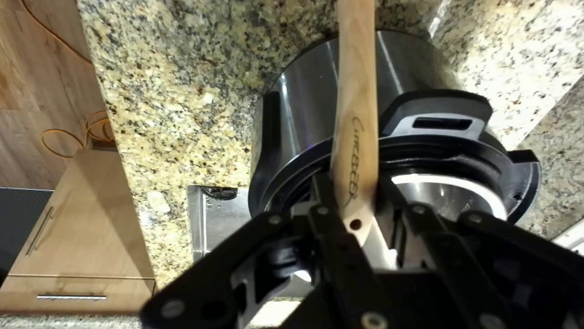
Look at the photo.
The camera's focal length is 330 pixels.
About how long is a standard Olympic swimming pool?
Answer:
An Olympic swimming pool is 50 metres long.
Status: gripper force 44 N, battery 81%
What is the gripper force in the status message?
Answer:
44 N
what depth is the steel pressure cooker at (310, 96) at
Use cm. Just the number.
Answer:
30.0
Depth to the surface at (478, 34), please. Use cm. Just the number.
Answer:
38.6
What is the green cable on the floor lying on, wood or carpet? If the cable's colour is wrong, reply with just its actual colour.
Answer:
Orange
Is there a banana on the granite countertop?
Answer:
No, there is no banana on the countertop.
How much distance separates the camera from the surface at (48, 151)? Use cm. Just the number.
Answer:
163.6
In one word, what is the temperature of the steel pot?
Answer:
Unknown
